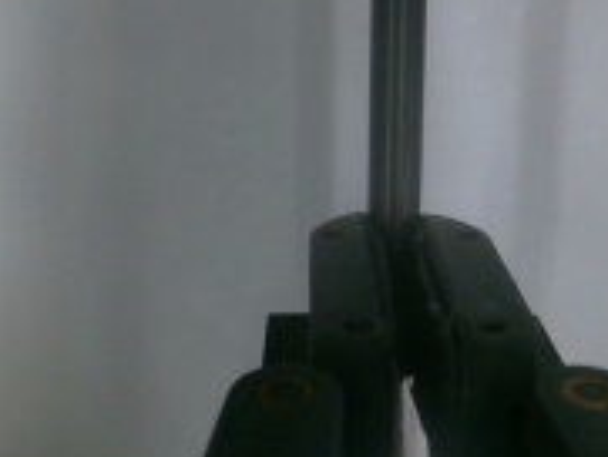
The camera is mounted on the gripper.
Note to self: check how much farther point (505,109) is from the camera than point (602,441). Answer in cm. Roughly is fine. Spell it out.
Nine centimetres.
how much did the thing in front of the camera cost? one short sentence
Can't tell the price from a photo.
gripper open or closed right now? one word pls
Closed
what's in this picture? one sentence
A dark gripper with its fingers together at the bottom, and a long grey vertical rod rising from between them against a plain pale background.
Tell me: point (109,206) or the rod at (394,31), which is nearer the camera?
The rod at (394,31).
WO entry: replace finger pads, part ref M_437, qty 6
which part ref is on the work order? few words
Part ref M_437
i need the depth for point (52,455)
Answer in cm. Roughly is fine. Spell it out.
Sixteen centimetres.
